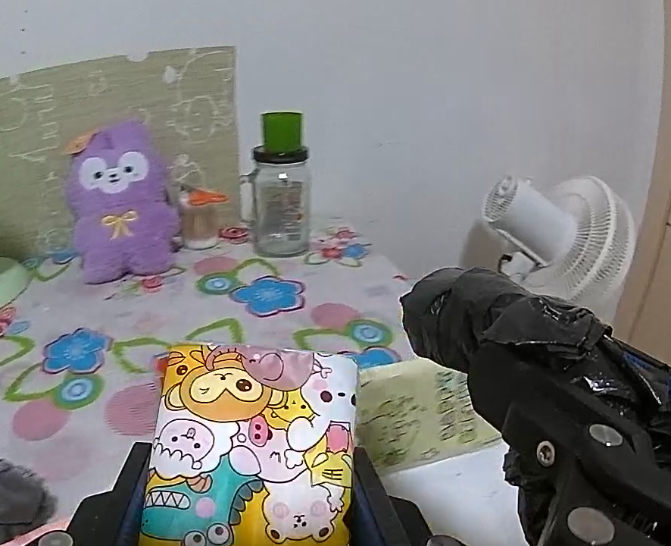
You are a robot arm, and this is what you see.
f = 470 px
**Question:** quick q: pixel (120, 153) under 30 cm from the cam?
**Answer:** No.

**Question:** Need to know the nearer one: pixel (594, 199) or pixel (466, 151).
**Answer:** pixel (594, 199)

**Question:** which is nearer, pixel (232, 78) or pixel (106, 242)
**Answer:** pixel (106, 242)

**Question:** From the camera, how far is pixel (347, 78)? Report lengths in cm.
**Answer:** 69.9

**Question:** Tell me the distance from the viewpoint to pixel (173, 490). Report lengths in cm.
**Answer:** 8.7

